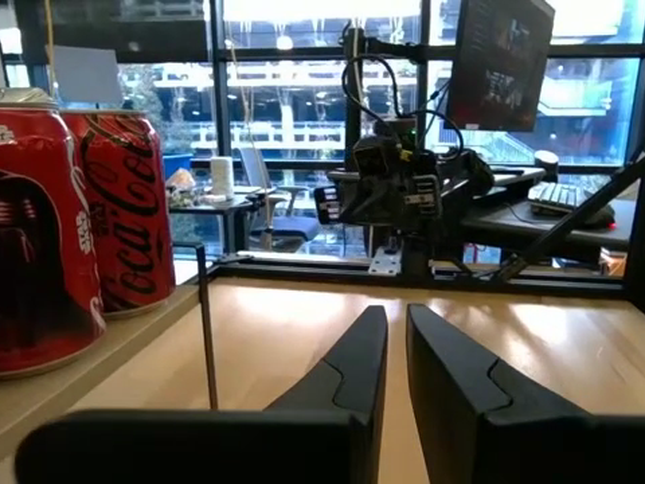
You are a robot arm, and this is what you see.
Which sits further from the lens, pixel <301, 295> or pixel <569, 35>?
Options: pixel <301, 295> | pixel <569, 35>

pixel <569, 35>

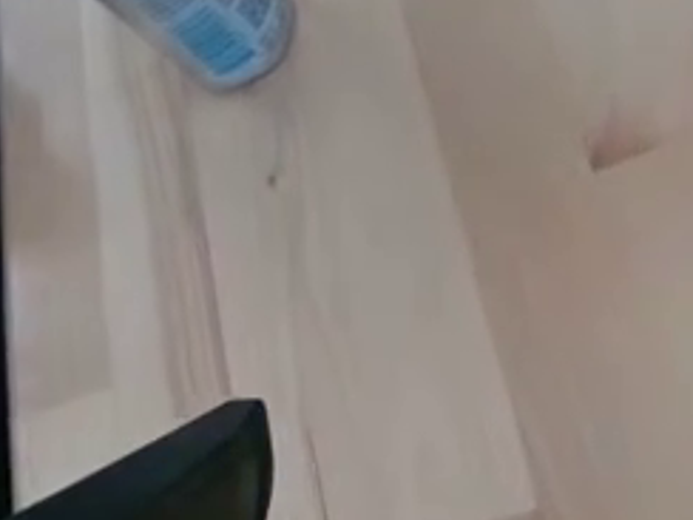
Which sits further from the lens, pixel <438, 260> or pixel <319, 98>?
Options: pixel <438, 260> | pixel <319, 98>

pixel <319, 98>

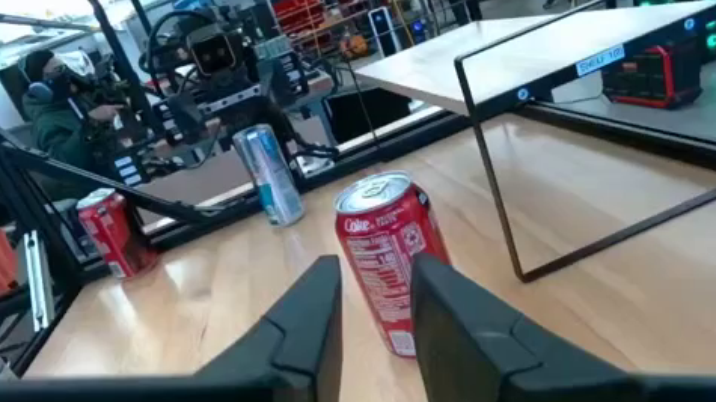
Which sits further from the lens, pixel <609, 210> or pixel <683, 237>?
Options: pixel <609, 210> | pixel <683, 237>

pixel <609, 210>

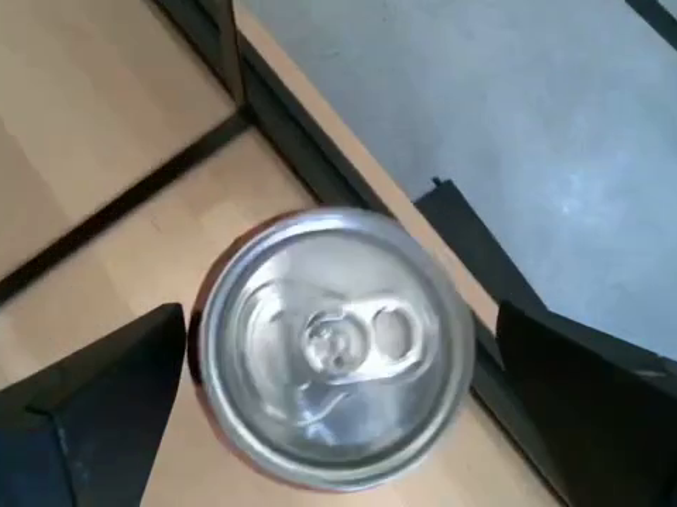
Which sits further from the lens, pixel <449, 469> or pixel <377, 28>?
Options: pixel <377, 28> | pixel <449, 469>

pixel <377, 28>

